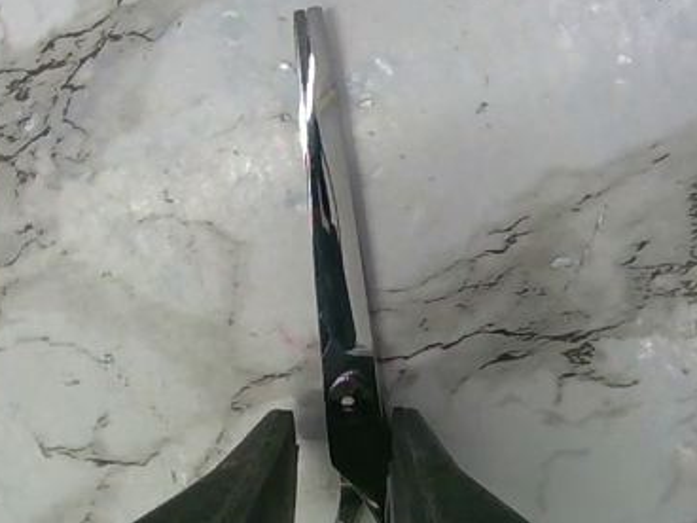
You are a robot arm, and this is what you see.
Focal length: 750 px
Pixel column 31, row 182 is how far from the camera? 15.9 cm or so.
The scissors at column 328, row 213 — depth? About 14.3 cm.
Is pixel column 281, row 450 nearer the camera than pixel column 268, row 404, or is it the reverse? Pixel column 281, row 450.
How far is pixel column 25, row 332 from where the picture was taken? The depth is 16.5 cm.
